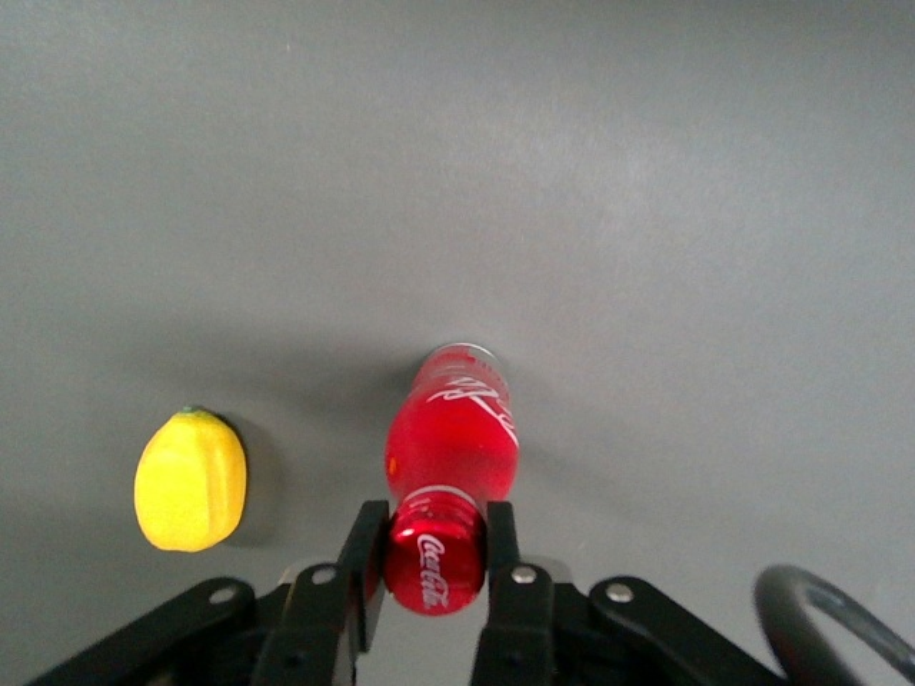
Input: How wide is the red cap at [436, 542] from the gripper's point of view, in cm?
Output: approximately 2.3 cm
